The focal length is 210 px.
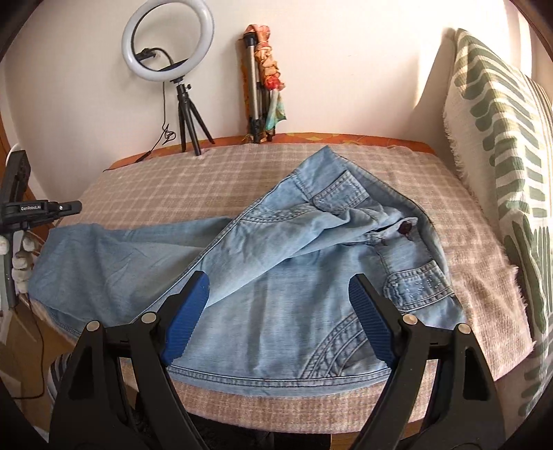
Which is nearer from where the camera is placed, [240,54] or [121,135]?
[240,54]

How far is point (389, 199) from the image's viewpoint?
0.319 m

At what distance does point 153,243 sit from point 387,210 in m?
0.393

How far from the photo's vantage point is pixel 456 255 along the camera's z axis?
0.266m

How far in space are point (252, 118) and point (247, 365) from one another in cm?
54.6

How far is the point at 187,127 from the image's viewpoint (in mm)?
529

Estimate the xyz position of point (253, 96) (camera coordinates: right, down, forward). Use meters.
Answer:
(-0.058, -0.317, 0.487)

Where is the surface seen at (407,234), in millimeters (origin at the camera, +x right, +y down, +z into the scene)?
(200, 22, 284)

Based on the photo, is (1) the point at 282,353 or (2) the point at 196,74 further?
(2) the point at 196,74

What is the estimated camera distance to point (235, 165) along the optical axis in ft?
1.626

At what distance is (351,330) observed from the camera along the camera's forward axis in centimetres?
21.0

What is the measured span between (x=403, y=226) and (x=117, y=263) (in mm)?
482

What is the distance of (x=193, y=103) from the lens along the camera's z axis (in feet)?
1.694

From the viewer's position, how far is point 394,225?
0.289 m

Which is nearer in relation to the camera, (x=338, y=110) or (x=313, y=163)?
(x=313, y=163)

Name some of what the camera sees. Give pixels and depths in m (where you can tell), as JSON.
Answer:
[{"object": "small tripod", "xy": [173, 52], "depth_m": 0.392}, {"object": "checked bed cover", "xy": [156, 187], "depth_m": 0.468}, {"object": "green-striped pillow", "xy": [501, 156]}]

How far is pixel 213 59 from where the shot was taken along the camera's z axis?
1.449 feet

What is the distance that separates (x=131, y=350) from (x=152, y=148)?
0.723 m
